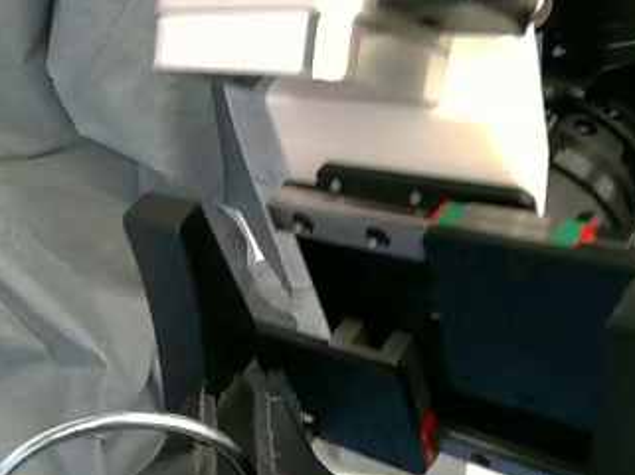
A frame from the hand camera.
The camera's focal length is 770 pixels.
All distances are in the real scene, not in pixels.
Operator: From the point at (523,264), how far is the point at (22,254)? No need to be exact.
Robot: 451 mm
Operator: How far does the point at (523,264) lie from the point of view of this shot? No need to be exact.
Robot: 142 mm
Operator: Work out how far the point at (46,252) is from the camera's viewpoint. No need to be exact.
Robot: 546 mm
